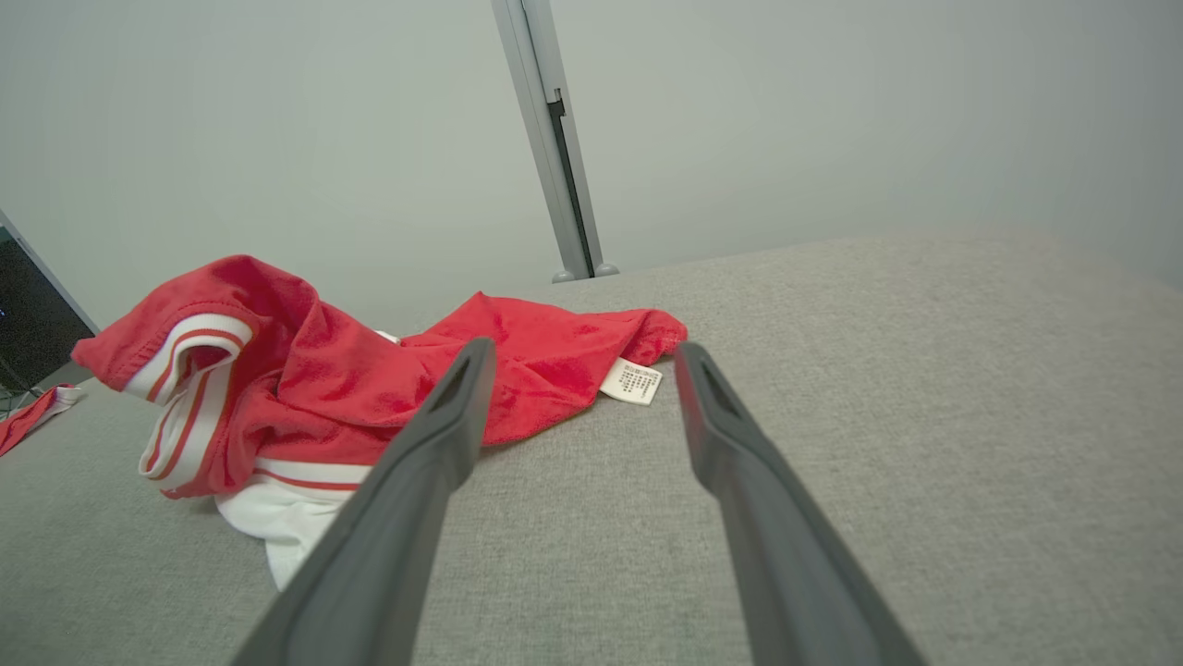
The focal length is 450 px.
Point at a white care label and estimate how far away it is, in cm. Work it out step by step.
Location: (630, 382)
Edge pixels: (607, 374), (655, 391)
Size in pixels = sqrt((655 - 607)^2 + (391 - 374)^2) = 51 px
True size: about 2.8 cm
Distance = focal length * true size / size in pixels = 450 * 2.8 / 51 = 24.7 cm
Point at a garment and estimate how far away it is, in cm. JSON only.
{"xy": [289, 389], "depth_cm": 22.1}
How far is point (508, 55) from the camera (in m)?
0.572
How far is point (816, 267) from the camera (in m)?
0.351
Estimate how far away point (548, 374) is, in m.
0.266
